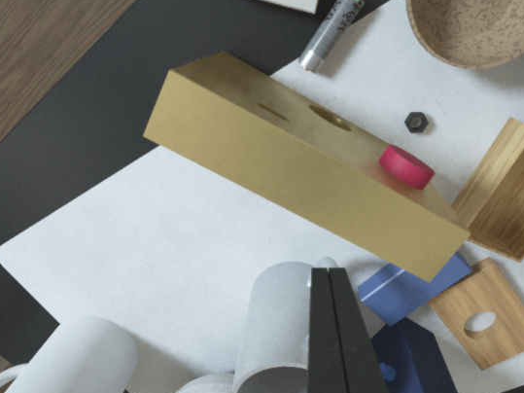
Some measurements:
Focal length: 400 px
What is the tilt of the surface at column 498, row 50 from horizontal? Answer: 68 degrees
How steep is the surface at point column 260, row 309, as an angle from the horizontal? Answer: 90 degrees
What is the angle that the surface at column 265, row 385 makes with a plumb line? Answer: 0 degrees
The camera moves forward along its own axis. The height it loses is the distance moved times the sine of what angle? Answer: 66 degrees
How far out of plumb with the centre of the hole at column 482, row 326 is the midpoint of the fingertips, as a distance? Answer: 20 cm
